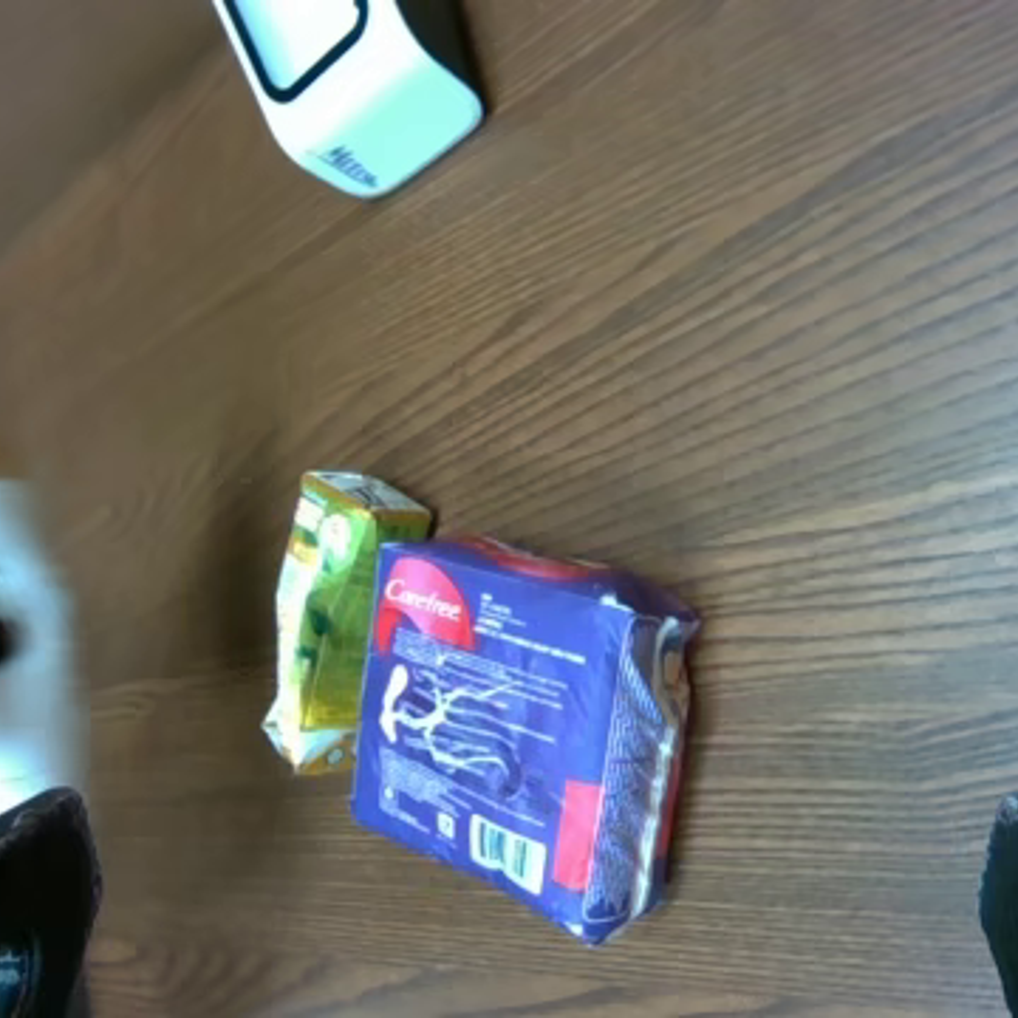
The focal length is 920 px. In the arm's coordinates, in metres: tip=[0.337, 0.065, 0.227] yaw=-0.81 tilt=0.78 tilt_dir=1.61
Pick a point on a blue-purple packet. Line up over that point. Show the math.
Blue-purple packet: pixel (527, 677)
Where the gripper would land: (987, 656)
Offset right in the image: about -0.136 m
Offset up in the image: about -0.013 m
Image right, in the arm's axes = (cos(yaw), sin(yaw)) = (cos(-0.81), sin(-0.81)) = (0.689, -0.724)
Image up, in the arm's axes = (-sin(yaw), cos(yaw)) = (0.724, 0.689)
Move = offset right * image right + offset up * image up = -0.136 * (0.689, -0.724) + (-0.013) * (0.724, 0.689) = (-0.103, 0.090) m
Goal = tip + move = (0.337, 0.065) + (-0.103, 0.090) = (0.234, 0.155) m
Length of the move = sqrt((-0.103)^2 + 0.090^2) = 0.137 m
Already lined up (within 0.02 m)? 0.137 >= 0.02, so no
